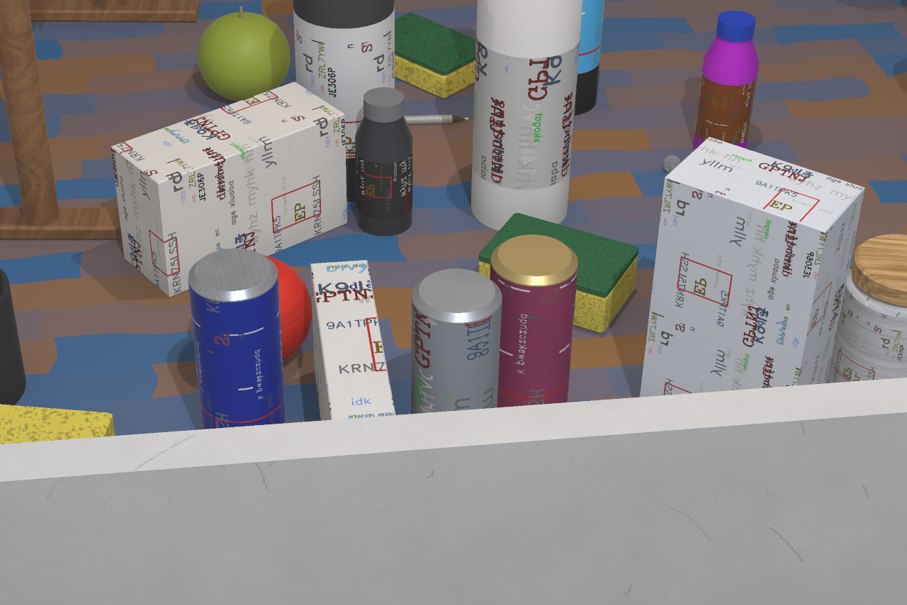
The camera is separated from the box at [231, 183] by 114.4 centimetres.
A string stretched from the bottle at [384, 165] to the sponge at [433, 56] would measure 24.7 centimetres.
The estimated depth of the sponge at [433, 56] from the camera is 140.7 centimetres.
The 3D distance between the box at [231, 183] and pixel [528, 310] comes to 28.6 centimetres.
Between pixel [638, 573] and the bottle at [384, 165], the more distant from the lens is the bottle at [384, 165].
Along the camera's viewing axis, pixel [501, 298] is 94.1 centimetres out.
